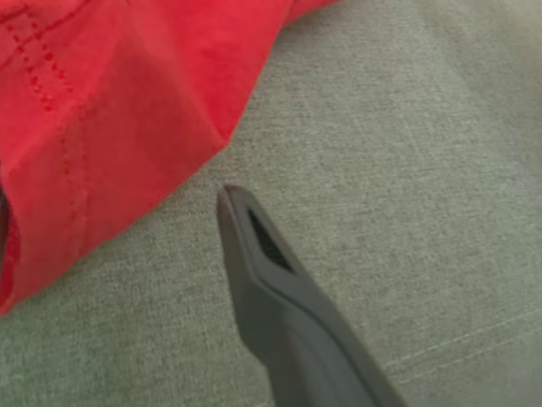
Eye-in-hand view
please estimate depth for pixel x=134, y=373
Report lengths in meters. Leave out the unit.
Answer: 0.119
Looking at this photo, what's the depth of pixel x=44, y=377? Report lengths in meters. Leave out the unit.
Answer: 0.106
What's the depth of pixel x=455, y=218 in this frame? Report lengths in meters. Leave out the unit.
Answer: 0.199
Which is closer: pixel x=290, y=127, pixel x=453, y=204?
Answer: pixel x=290, y=127
